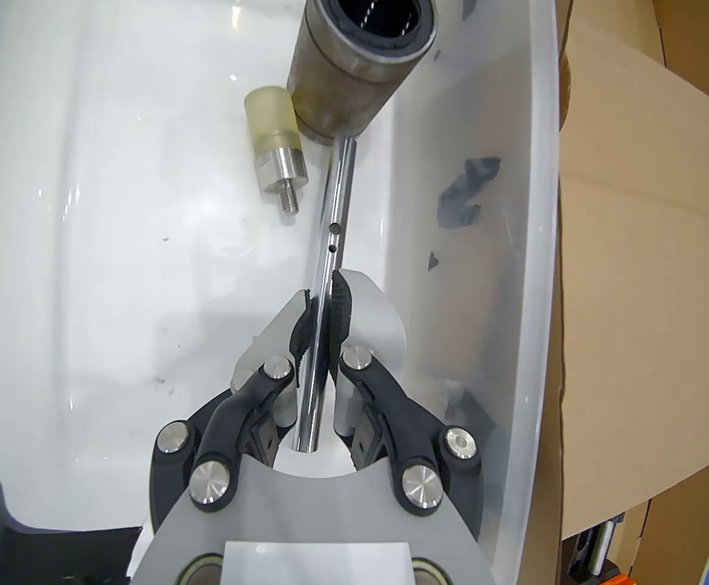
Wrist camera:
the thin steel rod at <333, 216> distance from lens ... 12.0 cm
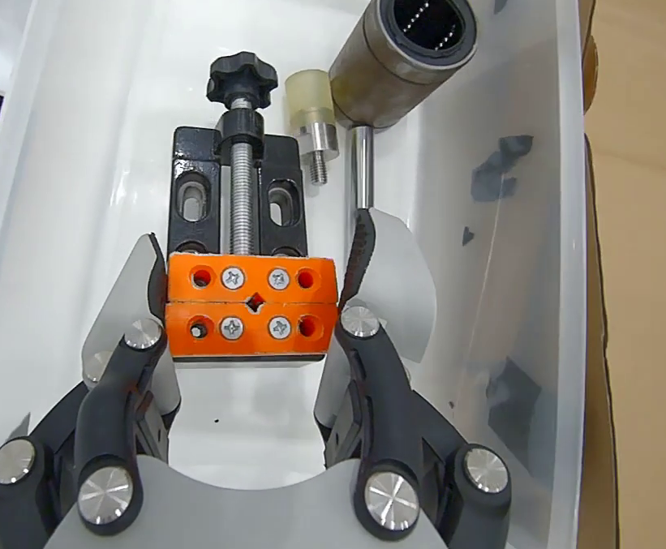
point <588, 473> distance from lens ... 14.4 cm
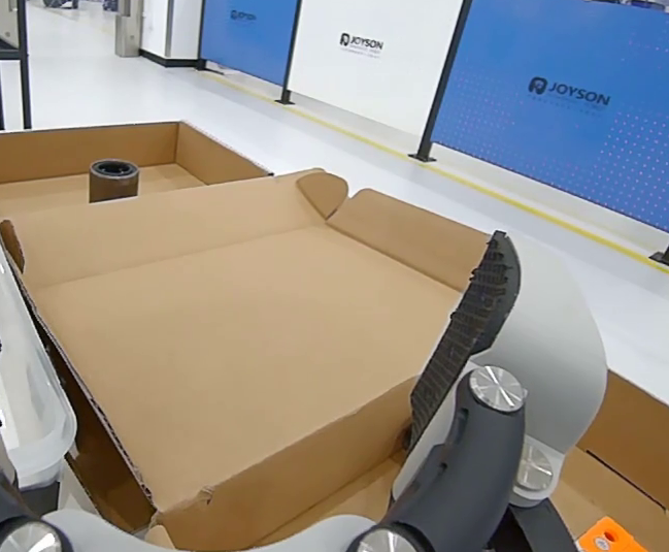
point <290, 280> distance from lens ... 40.6 cm
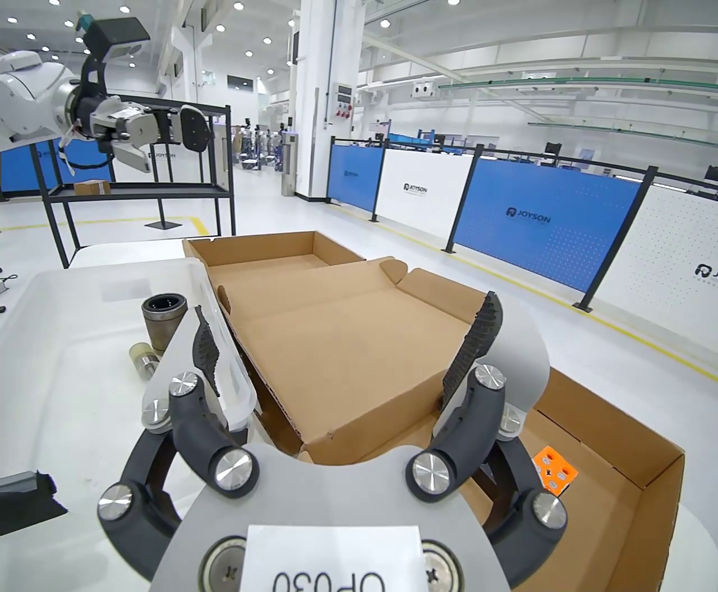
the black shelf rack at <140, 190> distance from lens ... 131.4 cm
